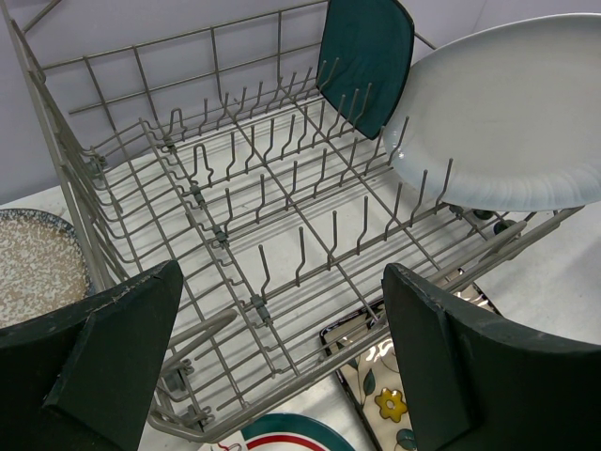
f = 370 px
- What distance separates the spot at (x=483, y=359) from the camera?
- Depth: 2.8 inches.
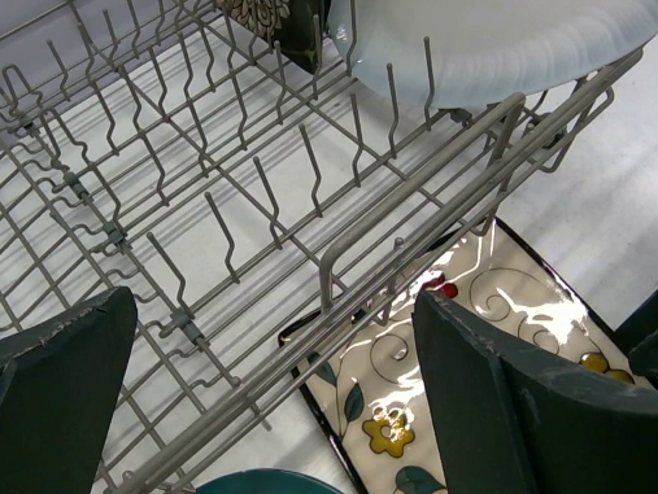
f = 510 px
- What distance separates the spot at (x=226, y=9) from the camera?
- Depth: 21.7 inches.
